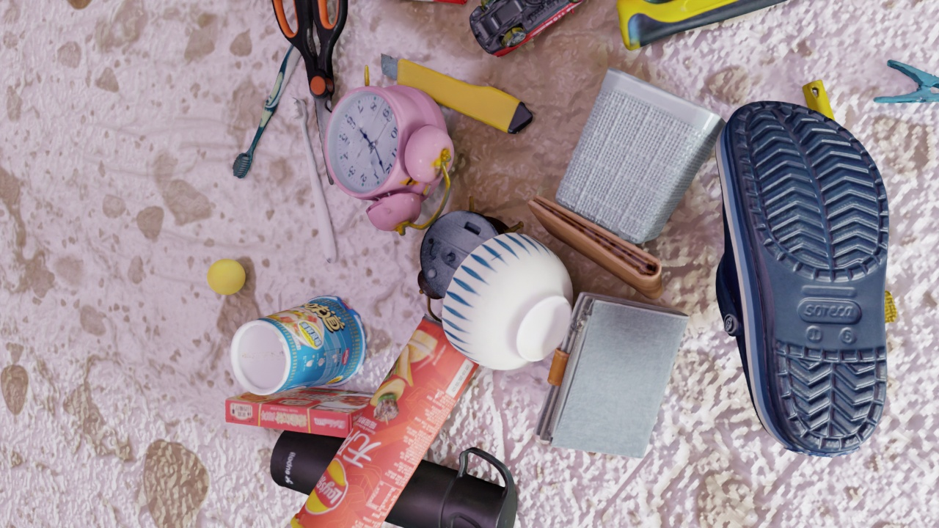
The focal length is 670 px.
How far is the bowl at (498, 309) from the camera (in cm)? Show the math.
Opposite edges: (507, 233), (506, 370)
Real size: about 11.3 cm
Size in pixels = sqrt((507 - 506)^2 + (370 - 233)^2) = 137 px
Distance from the camera = focal length * real size / size in pixels = 670 * 11.3 / 137 = 55.3 cm
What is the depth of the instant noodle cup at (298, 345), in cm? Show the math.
Opposite edges: (233, 374), (363, 327)
Real size: about 13.7 cm
Size in pixels = sqrt((363 - 233)^2 + (374 - 327)^2) = 138 px
Distance from the camera = focal length * real size / size in pixels = 670 * 13.7 / 138 = 66.5 cm
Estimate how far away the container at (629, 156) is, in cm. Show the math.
Opposite edges: (669, 93), (608, 231)
Real size: about 12.0 cm
Size in pixels = sqrt((669 - 608)^2 + (231 - 93)^2) = 151 px
Distance from the camera = focal length * real size / size in pixels = 670 * 12.0 / 151 = 53.2 cm
